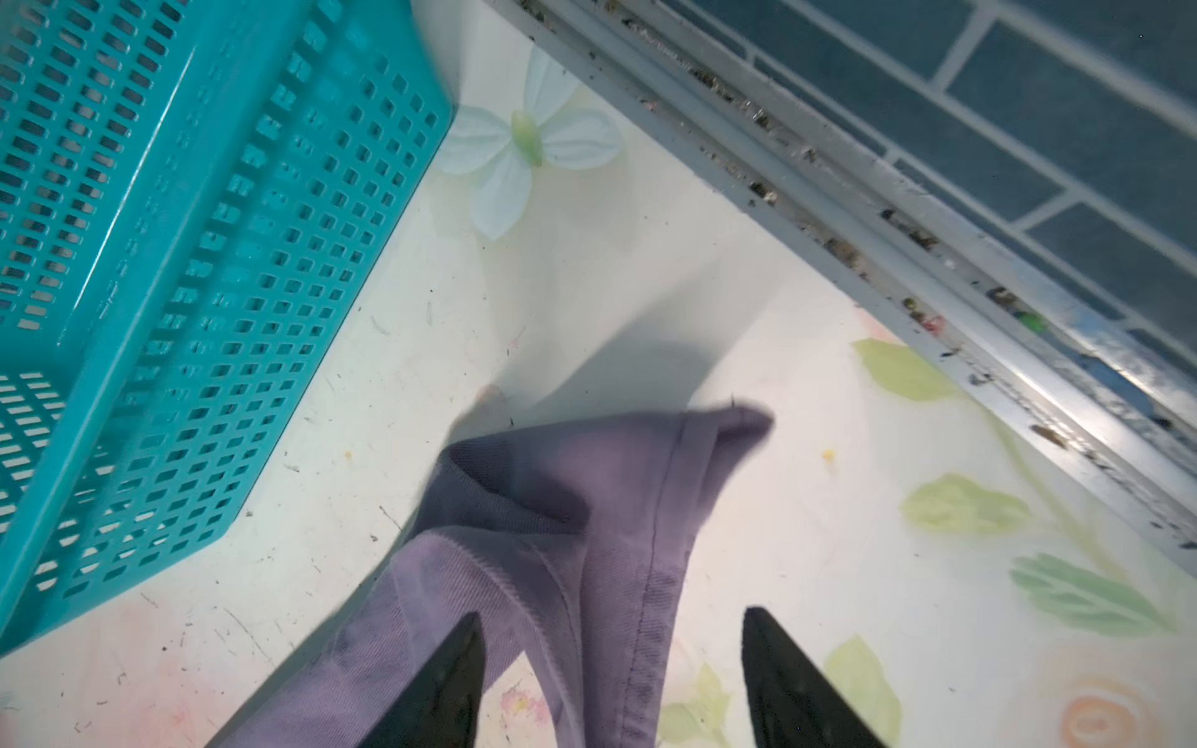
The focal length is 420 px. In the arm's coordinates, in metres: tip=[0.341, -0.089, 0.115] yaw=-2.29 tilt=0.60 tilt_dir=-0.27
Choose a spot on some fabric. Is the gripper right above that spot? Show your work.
Fabric: at (558, 520)
Going straight down, the gripper lands at: (663, 524)
Gap right in the image ≈ -0.047 m
Gap up in the image ≈ 0.000 m
Image right, in the arm's axes = (cos(yaw), sin(yaw)) = (cos(-2.29), sin(-2.29)) = (-0.659, -0.752)
Image up, in the arm's axes = (-sin(yaw), cos(yaw)) = (0.752, -0.659)
Move = gap right × image right + gap up × image up = -0.047 × (-0.659, -0.752) + 0.000 × (0.752, -0.659) = (0.031, 0.035) m
Goal = tip + move = (0.341, -0.089) + (0.031, 0.035) = (0.372, -0.054) m
Length of the move = √(0.031² + 0.035²) = 0.047 m
Lined up (within 0.02 m)? 0.047 ≥ 0.02, so no
